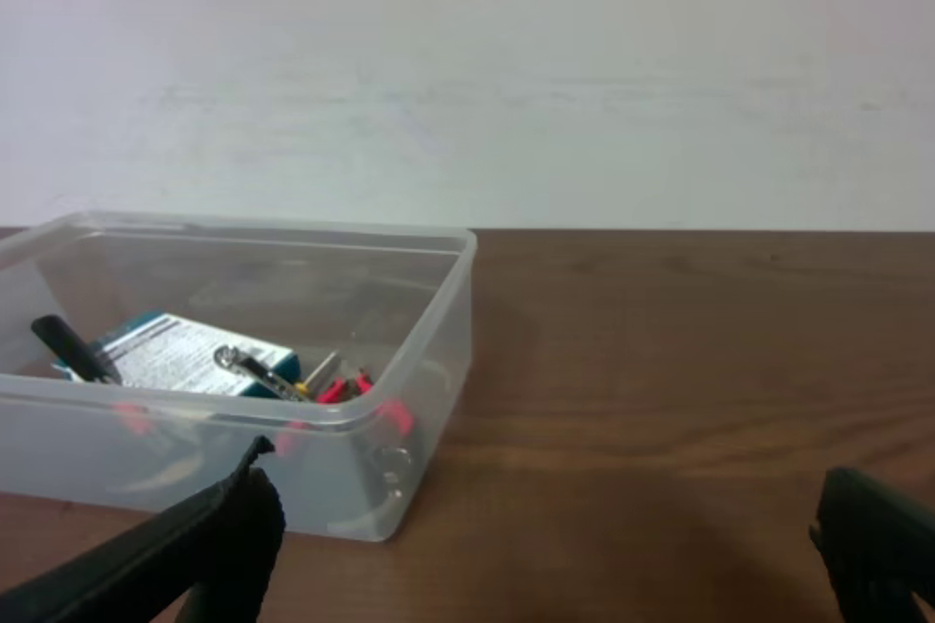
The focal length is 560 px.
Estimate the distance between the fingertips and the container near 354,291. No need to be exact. The Euclidean distance from the gripper fingertips to the container near 354,291 is 34cm.
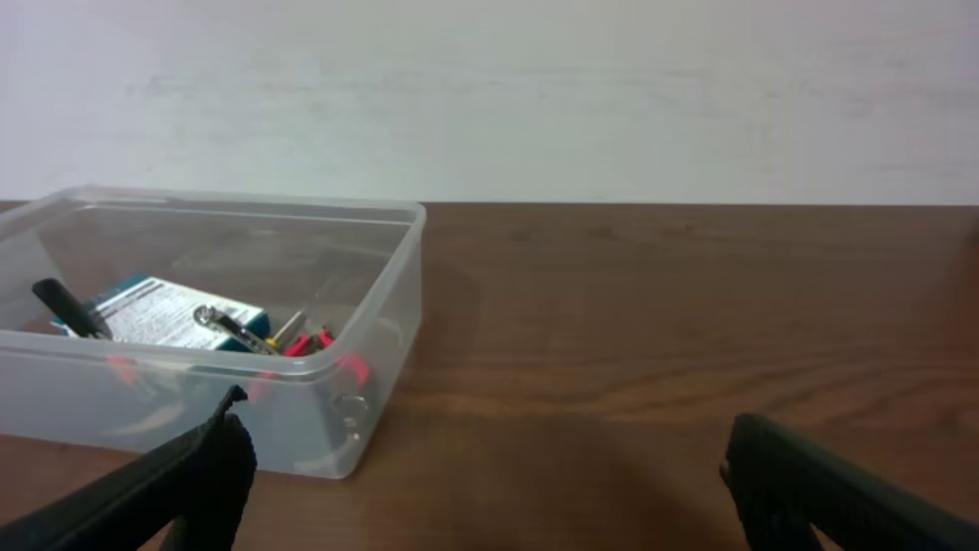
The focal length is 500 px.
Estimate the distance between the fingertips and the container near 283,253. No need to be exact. The Euclidean distance from the gripper fingertips to the container near 283,253 is 36cm.
